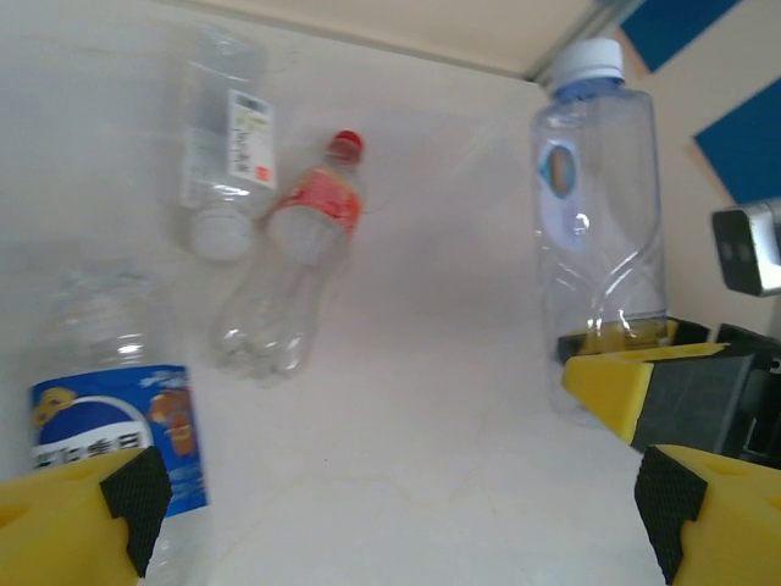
**Question:** Tell me how much farther the gripper must advance to line up with the red-label bottle located at (294, 261). I need it in cm.
**Answer:** 28.2

**Question:** Would you say the red-label bottle located at (294, 261) is left or right of the gripper?
**Answer:** left

